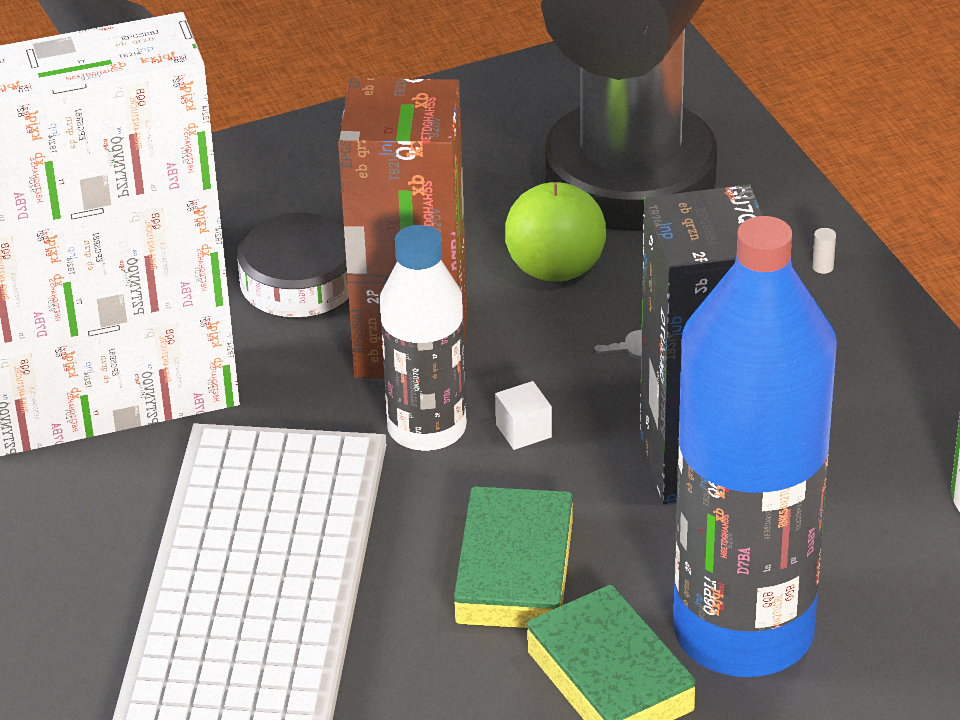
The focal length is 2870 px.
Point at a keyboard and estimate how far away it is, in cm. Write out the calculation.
Location: (255, 577)
Opposite edges: (157, 558), (355, 597)
Apparent size = sqrt((355 - 157)^2 + (597 - 558)^2) = 202 px
True size: about 13.2 cm
Distance from the camera = focal length * true size / apparent size = 2870 * 13.2 / 202 = 187.5 cm
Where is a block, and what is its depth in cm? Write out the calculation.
Location: (523, 415)
Opposite edges: (514, 387), (532, 443)
Apparent size = sqrt((532 - 514)^2 + (443 - 387)^2) = 59 px
True size: about 3.9 cm
Distance from the camera = focal length * true size / apparent size = 2870 * 3.9 / 59 = 189.7 cm
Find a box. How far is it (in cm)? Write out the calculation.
Location: (397, 191)
Opposite edges: (344, 228), (463, 224)
Apparent size = sqrt((463 - 344)^2 + (228 - 224)^2) = 119 px
True size: about 8.0 cm
Distance from the camera = focal length * true size / apparent size = 2870 * 8.0 / 119 = 192.9 cm
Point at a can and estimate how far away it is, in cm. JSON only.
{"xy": [294, 265], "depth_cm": 201.2}
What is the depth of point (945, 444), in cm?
190.9
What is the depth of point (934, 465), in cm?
189.4
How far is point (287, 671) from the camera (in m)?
1.74
